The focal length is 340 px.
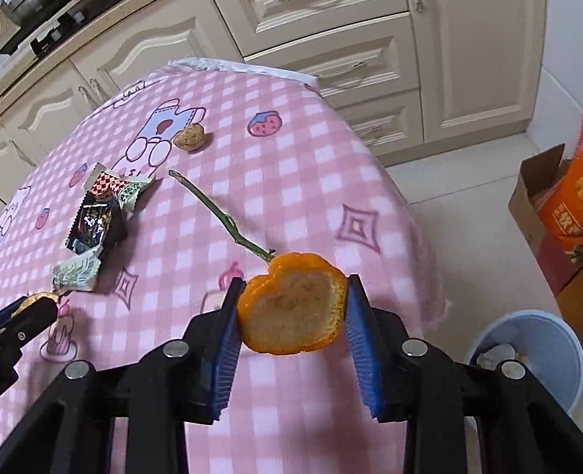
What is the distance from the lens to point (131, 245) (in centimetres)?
22.4

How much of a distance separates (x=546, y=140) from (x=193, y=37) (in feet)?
3.500

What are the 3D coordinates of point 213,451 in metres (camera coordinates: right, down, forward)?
(-0.037, 0.103, 0.133)

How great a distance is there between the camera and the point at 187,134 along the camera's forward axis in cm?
24.1

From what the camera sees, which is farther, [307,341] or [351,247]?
[351,247]

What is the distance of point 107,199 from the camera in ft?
0.795

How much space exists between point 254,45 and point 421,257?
0.689m

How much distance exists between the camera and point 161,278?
19.8cm

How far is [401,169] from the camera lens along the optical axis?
41.02 inches

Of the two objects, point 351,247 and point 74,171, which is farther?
point 74,171

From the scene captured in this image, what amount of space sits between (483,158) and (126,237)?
107.4cm

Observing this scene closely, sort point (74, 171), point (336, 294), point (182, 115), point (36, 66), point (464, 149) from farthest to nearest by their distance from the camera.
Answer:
point (464, 149) > point (36, 66) > point (74, 171) > point (182, 115) > point (336, 294)

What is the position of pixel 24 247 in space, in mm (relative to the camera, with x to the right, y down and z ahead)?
(-299, 22, 290)

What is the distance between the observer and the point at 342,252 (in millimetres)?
166

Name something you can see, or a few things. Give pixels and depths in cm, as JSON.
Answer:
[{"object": "green stem", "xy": [218, 214], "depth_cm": 20.4}, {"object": "light blue bin", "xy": [529, 350], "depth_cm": 56.8}, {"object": "orange peel", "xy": [291, 315], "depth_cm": 11.3}]

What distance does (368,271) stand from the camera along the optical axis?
15.6 centimetres

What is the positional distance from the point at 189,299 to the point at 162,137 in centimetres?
17.3

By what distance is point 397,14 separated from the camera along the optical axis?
23.90 inches
